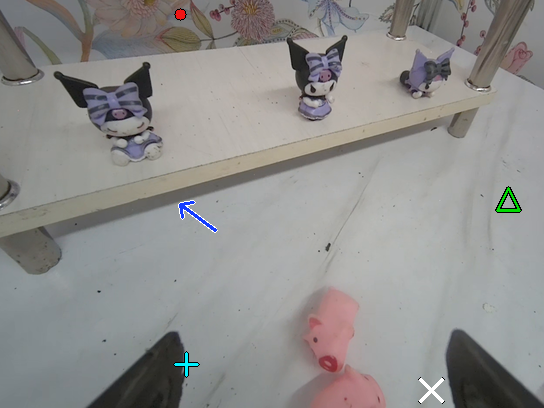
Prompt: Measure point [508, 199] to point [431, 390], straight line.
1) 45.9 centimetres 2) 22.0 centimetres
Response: 2) 22.0 centimetres

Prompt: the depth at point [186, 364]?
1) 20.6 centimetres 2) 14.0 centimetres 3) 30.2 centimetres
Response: 1) 20.6 centimetres

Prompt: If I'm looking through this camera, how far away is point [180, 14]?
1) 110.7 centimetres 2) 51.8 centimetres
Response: 2) 51.8 centimetres

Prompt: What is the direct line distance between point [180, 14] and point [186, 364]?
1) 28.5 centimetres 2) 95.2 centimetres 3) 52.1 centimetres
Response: 3) 52.1 centimetres

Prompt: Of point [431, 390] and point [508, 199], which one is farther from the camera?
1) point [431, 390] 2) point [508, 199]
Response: 2) point [508, 199]

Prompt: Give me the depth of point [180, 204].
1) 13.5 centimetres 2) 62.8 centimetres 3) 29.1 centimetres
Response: 3) 29.1 centimetres

